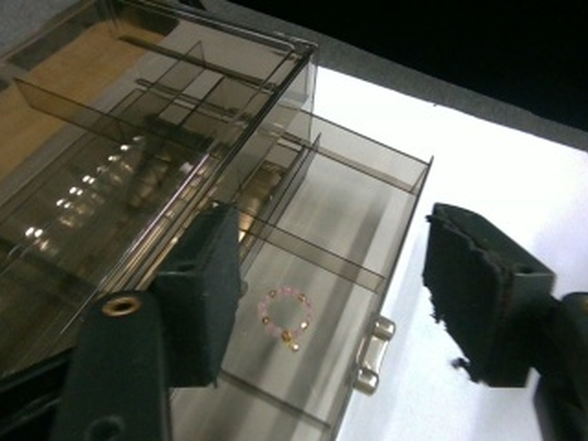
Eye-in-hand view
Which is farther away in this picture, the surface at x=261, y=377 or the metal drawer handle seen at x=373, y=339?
surface at x=261, y=377
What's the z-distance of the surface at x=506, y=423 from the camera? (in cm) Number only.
20.3
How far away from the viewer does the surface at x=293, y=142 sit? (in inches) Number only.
9.3
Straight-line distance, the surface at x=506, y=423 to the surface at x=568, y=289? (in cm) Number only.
9.7
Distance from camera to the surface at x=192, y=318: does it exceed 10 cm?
No
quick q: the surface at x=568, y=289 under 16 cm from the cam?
No
